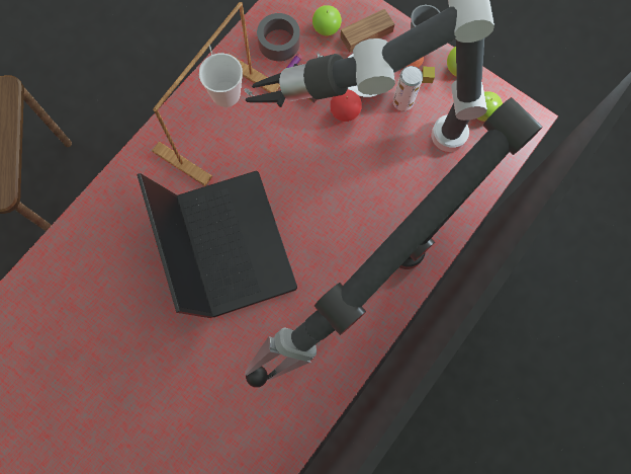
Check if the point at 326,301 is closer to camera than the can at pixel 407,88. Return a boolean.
True
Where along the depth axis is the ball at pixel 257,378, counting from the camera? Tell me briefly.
Around 1.20 m.
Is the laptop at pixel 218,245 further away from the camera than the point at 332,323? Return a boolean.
True
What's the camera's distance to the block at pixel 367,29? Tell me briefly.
About 1.60 m.
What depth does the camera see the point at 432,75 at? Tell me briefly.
Looks like 1.58 m.
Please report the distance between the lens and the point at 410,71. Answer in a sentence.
It's roughly 1.46 m from the lens.
